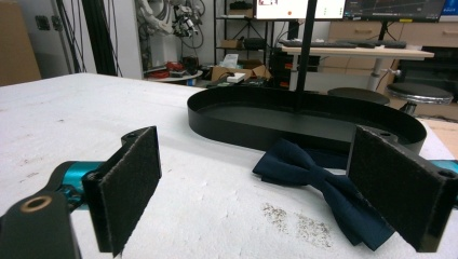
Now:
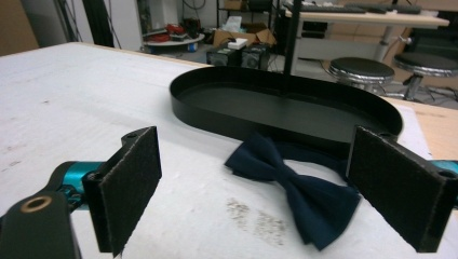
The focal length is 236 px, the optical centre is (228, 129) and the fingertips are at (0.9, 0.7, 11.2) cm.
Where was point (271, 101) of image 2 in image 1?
[287, 117]
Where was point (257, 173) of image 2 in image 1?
[289, 177]
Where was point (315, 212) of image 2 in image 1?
[360, 210]
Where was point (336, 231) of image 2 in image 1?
[386, 229]
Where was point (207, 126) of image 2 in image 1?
[228, 139]
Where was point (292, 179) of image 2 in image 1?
[328, 179]
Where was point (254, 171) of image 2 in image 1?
[286, 175]
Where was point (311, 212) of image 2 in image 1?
[356, 211]
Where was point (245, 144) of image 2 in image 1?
[271, 151]
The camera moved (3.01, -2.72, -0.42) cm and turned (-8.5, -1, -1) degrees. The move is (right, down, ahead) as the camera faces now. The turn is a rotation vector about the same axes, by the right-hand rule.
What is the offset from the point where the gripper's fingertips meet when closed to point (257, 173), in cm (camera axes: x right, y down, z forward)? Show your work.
Same point in image 1: (289, 177)
Lens distortion: small
With the camera's turn undone = (289, 177) rotated by (8.5, 1, 1) degrees = (292, 143)
Parallax in x = 292 − 257 = 35 px
Pixels from centre = 292 − 228 = 64 px
Depth = (focal length × move right − pixels from centre × move ahead) ÷ parallax = (236 × 3.01 − 64 × (-0.42)) ÷ 35 = (710.36 − (-26.88)) ÷ 35 = 737.24 ÷ 35 = 21.1 cm
Right of the camera = (x − centre x) × depth ÷ focal length = (257 − 228) × 21.1 ÷ 236 = 2.6 cm
Down from the camera = (y − centre y) × depth ÷ focal length = (173 − 129) × 21.1 ÷ 236 = 3.9 cm
Offset = (right, down, depth) − fingertips = (2.6, 3.9, 21.1) − (0.9, 0.7, 11.2) = (1.7, 3.2, 9.9) cm
Between the fingers? no
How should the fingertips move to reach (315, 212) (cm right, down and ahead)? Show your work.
Same point in image 1: (360, 210)
Lens distortion: small
With the camera's turn undone = (360, 210) rotated by (8.5, 1, 1) degrees = (359, 175)
Parallax in x = 359 − 315 = 44 px
Pixels from centre = 359 − 228 = 131 px
Depth = (focal length × move right − pixels from centre × move ahead) ÷ parallax = (236 × 3.01 − 131 × (-0.42)) ÷ 44 = (710.36 − (-55.02)) ÷ 44 = 765.38 ÷ 44 = 17.4 cm
Right of the camera = (x − centre x) × depth ÷ focal length = (315 − 228) × 17.4 ÷ 236 = 6.4 cm
Down from the camera = (y − centre y) × depth ÷ focal length = (212 − 129) × 17.4 ÷ 236 = 6.1 cm
Offset = (right, down, depth) − fingertips = (6.4, 6.1, 17.4) − (0.9, 0.7, 11.2) = (5.5, 5.4, 6.2) cm
Between the fingers? no
